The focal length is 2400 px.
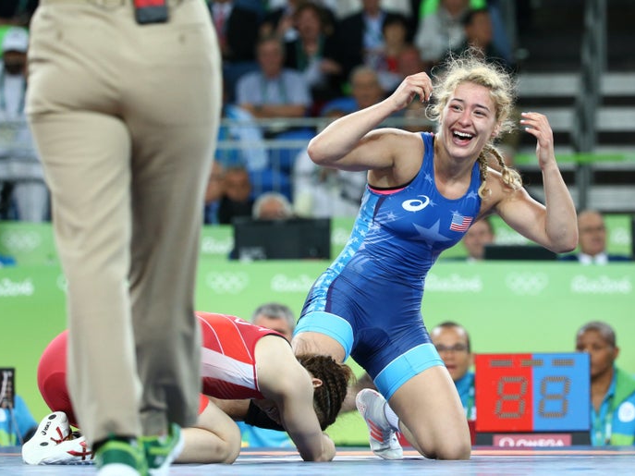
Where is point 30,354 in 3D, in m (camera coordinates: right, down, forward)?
(-1.73, 0.70, 14.52)

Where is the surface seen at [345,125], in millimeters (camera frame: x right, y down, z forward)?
(105, -429, 9125)

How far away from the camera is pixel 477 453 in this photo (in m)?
10.4

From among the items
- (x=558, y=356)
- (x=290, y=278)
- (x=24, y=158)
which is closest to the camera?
(x=558, y=356)

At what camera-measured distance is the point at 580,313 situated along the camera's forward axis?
14466 mm

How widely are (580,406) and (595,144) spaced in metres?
12.8

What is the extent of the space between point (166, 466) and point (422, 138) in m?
4.47

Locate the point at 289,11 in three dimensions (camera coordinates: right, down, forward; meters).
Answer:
(-0.27, -2.24, 23.70)

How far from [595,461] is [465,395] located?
16.1ft

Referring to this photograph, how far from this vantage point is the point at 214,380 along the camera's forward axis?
8.51 metres

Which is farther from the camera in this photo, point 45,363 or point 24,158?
point 24,158

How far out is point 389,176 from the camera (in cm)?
965

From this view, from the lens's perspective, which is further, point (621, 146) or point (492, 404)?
point (621, 146)

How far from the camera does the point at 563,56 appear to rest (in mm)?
26589

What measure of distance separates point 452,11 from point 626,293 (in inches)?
331

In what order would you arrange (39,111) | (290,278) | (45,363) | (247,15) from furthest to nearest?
1. (247,15)
2. (290,278)
3. (45,363)
4. (39,111)

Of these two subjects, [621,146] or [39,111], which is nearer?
[39,111]

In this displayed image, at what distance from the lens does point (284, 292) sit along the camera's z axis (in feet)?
48.4

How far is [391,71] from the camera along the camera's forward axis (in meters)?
22.0

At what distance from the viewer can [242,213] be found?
19.3m

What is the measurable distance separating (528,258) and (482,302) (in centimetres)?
83

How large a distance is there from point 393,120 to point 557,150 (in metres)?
5.43

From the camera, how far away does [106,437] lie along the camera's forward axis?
195 inches
